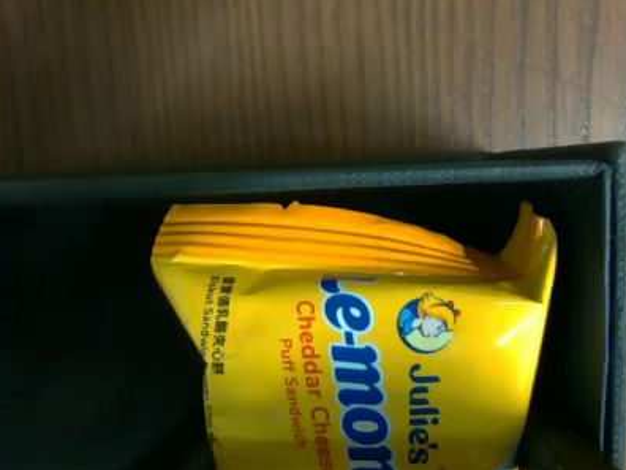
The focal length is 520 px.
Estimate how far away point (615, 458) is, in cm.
7.5
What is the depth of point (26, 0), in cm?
14.4
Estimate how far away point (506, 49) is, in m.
0.143
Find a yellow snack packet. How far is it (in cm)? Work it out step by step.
Location: (367, 326)
Edge pixels: (204, 359), (536, 359)
Size in the image = 536 - 204 = 332 px
Actual size ≈ 4.7 cm
Distance from the camera = focal length · actual size / size in the image = 520 · 4.7 / 332 = 7.4 cm
